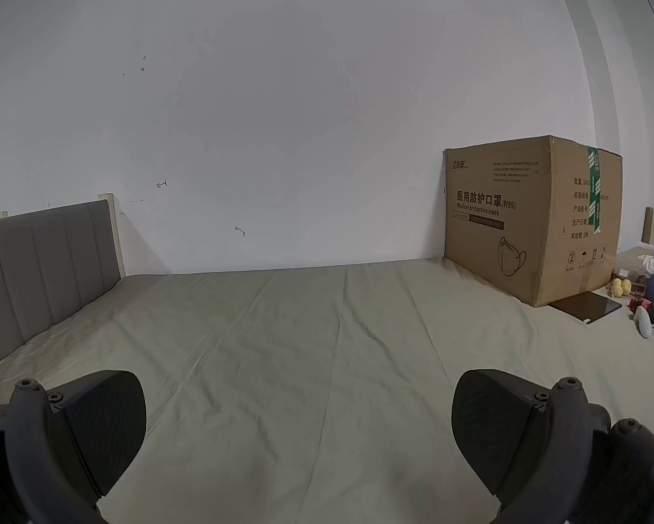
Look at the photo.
Let me know the depth of the surface at (401, 241).
123.4cm.
Let me know the depth of the surface at (253, 419).
39.2cm.
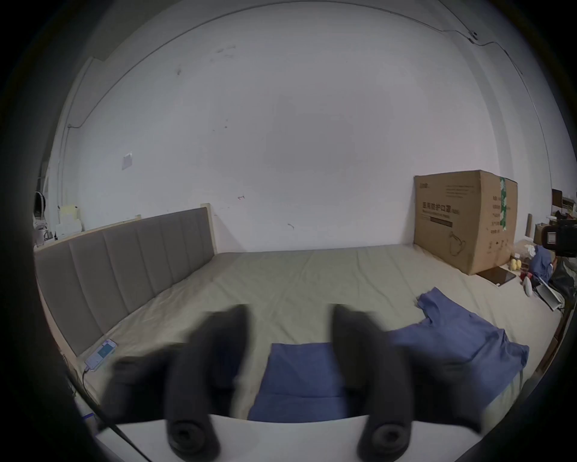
Let me know the depth of the surface at (253, 325).
45.5cm.
Let me know the depth of the surface at (193, 320).
46.4cm.
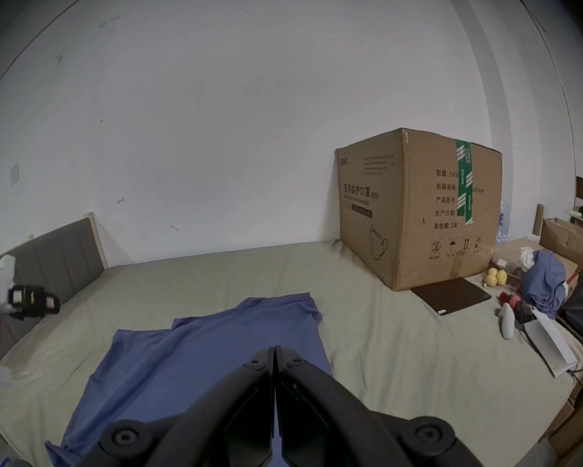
Let me know the depth of the surface at (416, 396).
26.8cm.
Let me know the depth of the surface at (107, 203).
97.6cm.
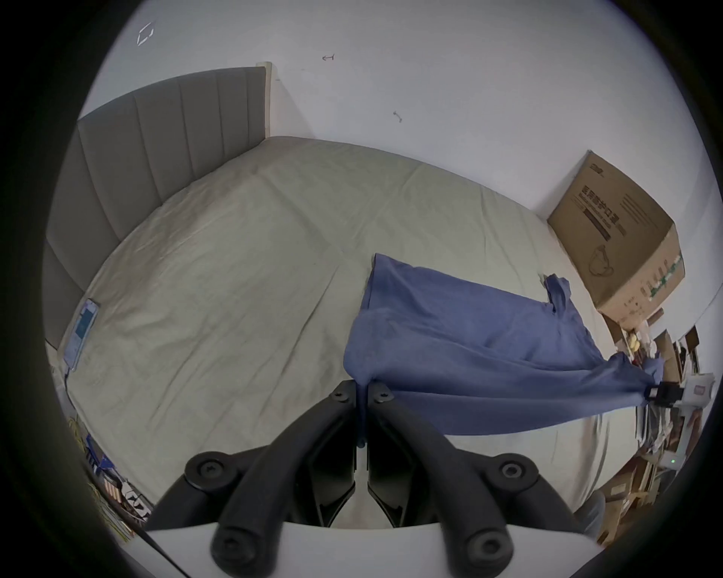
Let me know the depth of the surface at (279, 310).
28.1cm.
Let me know the depth of the surface at (308, 131).
78.5cm.
